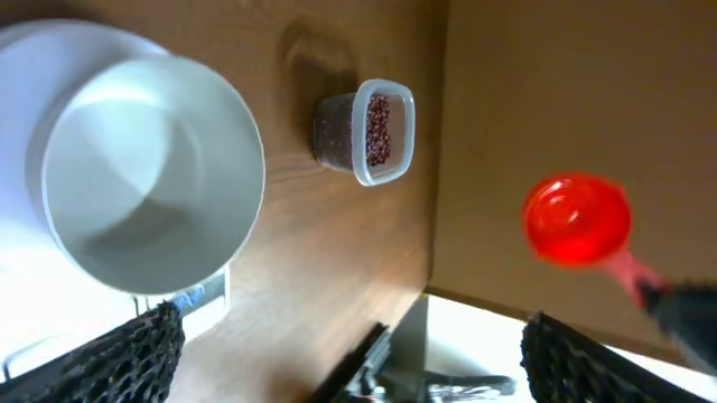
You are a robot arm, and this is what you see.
<question>If this image were split down the middle into two tiles, which tile would hold the part of the white scale at (61, 309), left or right?</question>
<answer>left</answer>
<question>To back away from the bowl at (146, 185), should the gripper move toward the right or left side of the image?</question>
<answer>right</answer>
